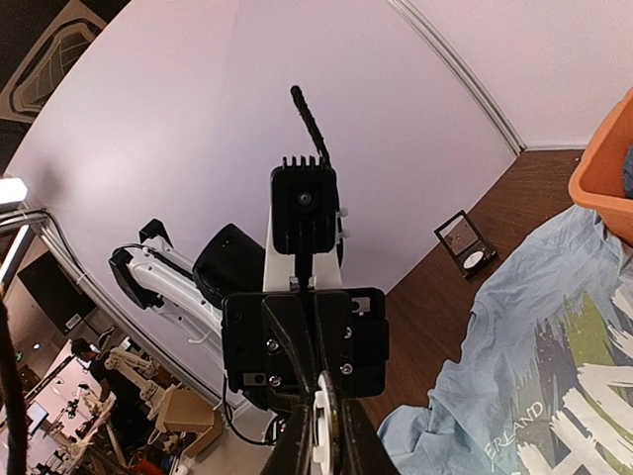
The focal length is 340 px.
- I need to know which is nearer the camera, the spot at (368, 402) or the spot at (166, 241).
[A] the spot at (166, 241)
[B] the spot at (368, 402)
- [A]
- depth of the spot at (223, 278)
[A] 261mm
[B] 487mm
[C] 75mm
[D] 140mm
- [A]
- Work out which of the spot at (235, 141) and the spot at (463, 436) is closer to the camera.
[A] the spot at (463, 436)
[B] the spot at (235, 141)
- [A]
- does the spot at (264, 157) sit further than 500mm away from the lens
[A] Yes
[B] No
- [A]
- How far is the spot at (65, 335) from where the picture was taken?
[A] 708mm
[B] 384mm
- [A]
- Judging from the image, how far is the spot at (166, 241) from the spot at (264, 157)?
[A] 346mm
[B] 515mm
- [A]
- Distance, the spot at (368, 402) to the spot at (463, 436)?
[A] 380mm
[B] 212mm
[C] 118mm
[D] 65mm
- [B]
